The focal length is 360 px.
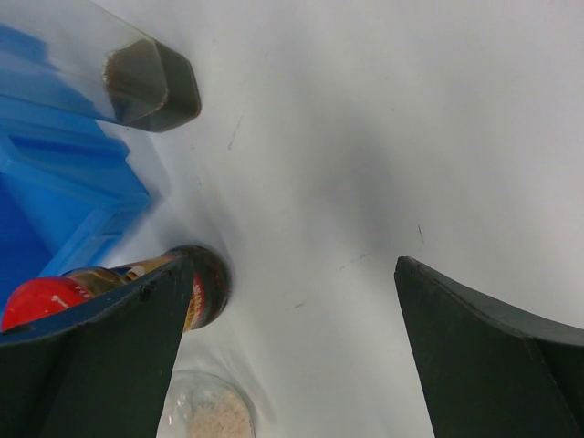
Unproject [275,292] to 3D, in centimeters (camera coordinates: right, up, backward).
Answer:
(-1.6, -5.5, -27.7)

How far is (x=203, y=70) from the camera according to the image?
0.928ft

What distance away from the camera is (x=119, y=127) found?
31.3 centimetres

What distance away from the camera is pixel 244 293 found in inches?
11.24

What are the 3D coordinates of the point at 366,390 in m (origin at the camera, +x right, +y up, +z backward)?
(0.051, -0.124, -0.260)

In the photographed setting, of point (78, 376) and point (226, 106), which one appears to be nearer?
point (78, 376)

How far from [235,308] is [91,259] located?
0.13 metres

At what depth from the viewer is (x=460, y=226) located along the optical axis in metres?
0.23

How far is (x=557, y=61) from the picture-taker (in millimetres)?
210

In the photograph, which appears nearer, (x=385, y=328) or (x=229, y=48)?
(x=385, y=328)

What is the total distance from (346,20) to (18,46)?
0.19 meters

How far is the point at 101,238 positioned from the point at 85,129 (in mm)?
92

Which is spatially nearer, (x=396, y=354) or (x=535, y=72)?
(x=535, y=72)

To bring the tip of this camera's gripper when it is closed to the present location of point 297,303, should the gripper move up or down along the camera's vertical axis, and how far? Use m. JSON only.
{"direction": "down", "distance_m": 0.046}

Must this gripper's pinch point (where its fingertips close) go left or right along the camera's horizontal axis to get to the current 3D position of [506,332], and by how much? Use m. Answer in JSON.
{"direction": "right", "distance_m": 0.043}

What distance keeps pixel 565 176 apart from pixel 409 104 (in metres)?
0.10

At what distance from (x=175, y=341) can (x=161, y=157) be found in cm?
21.0

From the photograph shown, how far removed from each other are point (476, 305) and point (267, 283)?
20.2cm

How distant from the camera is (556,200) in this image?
0.21 meters

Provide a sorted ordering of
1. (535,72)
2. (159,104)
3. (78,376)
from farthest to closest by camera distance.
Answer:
1. (159,104)
2. (535,72)
3. (78,376)

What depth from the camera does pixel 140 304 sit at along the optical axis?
0.10m

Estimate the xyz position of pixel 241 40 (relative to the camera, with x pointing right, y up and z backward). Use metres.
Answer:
(-0.042, 0.138, -0.271)

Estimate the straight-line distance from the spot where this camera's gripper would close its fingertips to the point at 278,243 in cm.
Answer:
12.4

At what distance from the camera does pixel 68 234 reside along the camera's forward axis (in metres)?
0.34

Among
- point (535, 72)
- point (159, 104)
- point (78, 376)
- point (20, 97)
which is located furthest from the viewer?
point (159, 104)

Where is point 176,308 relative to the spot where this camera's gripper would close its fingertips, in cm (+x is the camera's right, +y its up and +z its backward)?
(-4.2, -1.5, 2.1)

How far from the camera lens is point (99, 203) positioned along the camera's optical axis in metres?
0.24
